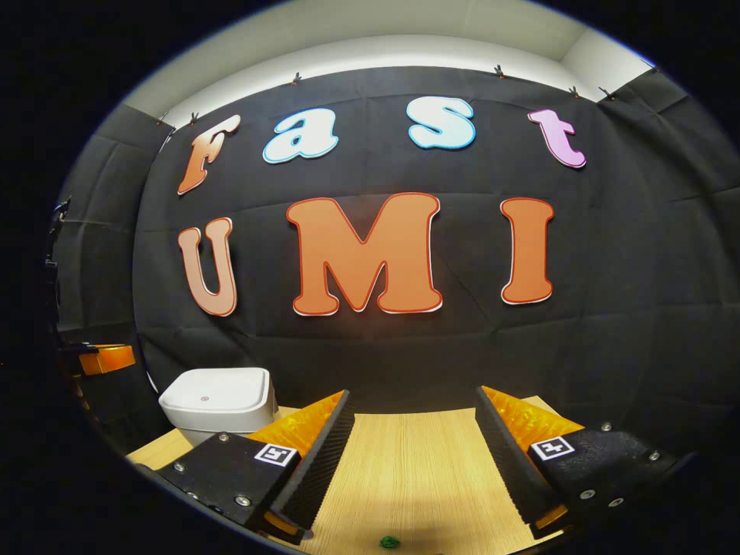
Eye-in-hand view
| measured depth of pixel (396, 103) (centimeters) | 55.9 |
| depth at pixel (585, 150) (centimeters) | 49.5 |
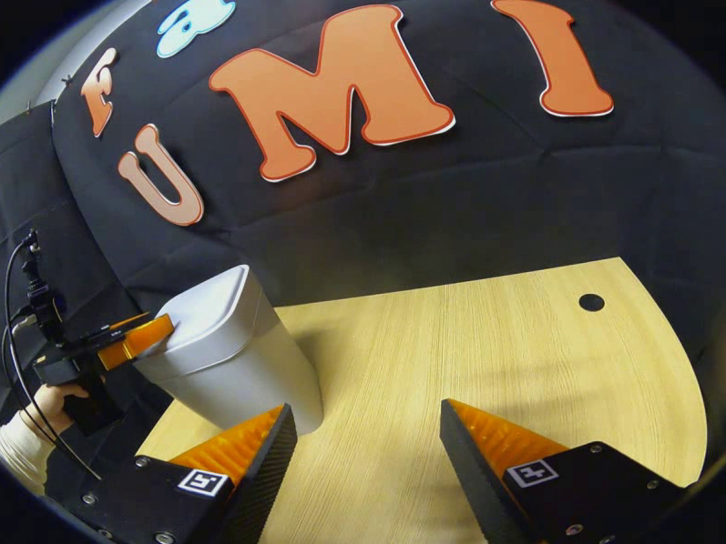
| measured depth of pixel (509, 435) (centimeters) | 9.3 |
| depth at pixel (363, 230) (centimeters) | 56.6 |
